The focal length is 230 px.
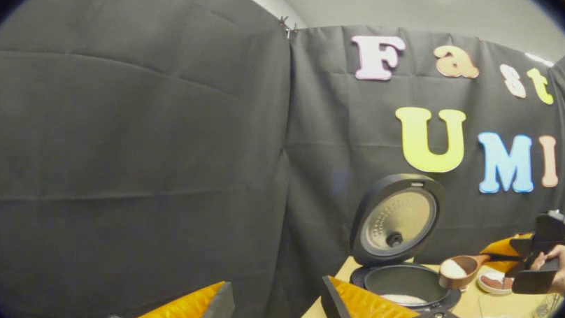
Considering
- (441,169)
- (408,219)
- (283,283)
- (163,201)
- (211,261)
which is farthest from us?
(283,283)

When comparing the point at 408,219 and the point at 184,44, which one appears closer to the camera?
the point at 408,219

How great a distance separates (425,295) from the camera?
388 millimetres

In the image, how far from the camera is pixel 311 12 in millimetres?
2545

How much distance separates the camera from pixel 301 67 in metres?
1.19

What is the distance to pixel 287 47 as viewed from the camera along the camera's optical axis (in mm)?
1217

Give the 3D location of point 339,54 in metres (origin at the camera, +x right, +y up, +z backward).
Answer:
(0.329, 0.686, -1.128)

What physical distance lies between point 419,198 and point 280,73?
38.17 inches

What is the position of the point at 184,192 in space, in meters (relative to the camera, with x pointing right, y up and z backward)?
(-0.294, -0.113, -0.622)

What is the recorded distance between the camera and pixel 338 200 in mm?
1012

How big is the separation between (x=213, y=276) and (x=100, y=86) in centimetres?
76.3

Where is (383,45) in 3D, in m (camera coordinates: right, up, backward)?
(0.586, 0.753, -1.044)

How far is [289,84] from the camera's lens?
1.18 metres

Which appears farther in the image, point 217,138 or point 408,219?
point 217,138

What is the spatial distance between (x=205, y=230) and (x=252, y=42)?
0.96m

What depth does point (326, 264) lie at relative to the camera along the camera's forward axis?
1.00 metres

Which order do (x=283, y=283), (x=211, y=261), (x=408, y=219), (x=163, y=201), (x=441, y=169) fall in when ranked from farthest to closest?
(x=283, y=283)
(x=441, y=169)
(x=211, y=261)
(x=163, y=201)
(x=408, y=219)

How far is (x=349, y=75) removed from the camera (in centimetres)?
108.5

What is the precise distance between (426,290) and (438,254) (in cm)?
51.0

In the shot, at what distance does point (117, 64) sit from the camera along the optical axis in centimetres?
43.0

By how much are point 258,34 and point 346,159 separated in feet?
2.80

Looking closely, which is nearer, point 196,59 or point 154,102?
point 154,102

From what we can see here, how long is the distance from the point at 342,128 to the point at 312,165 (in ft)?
0.83
